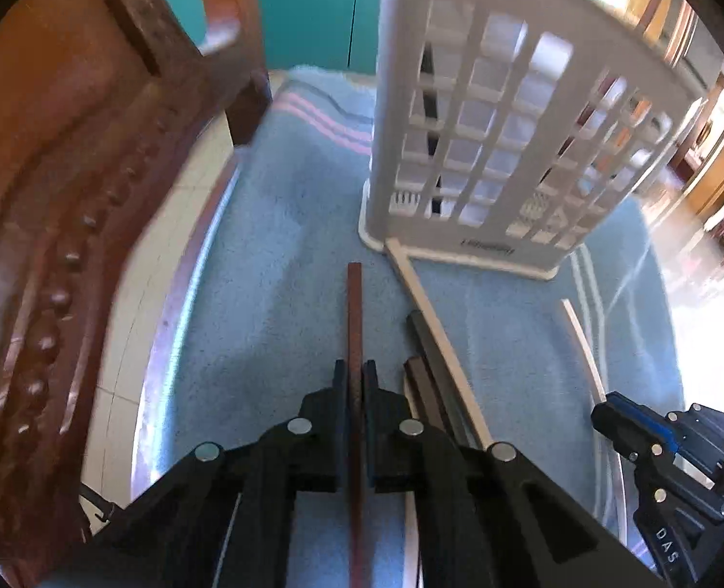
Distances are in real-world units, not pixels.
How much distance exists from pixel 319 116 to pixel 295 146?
3.9 centimetres

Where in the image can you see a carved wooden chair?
(52,227)

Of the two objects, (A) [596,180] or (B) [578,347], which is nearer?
(A) [596,180]

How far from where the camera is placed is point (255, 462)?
6.3 cm

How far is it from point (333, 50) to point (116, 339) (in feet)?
4.357

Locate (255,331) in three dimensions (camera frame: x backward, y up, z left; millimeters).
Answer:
(-119, -16, 45)

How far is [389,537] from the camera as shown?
91 mm

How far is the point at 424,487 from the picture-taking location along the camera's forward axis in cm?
6.1

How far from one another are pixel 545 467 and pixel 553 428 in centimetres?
2.0

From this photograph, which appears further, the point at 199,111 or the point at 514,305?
the point at 514,305

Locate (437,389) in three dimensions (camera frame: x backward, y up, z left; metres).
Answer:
(-0.118, -0.040, -0.032)

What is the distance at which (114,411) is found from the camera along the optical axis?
0.448 m

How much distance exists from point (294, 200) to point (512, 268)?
125mm

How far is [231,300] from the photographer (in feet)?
0.398

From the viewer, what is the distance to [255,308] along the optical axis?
4.84 inches

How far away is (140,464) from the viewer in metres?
0.084

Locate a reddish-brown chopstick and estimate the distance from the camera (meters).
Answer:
[355,314], 0.130 meters

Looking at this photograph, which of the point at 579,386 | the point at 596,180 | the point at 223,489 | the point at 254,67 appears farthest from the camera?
the point at 254,67

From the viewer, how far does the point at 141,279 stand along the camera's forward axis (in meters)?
0.604
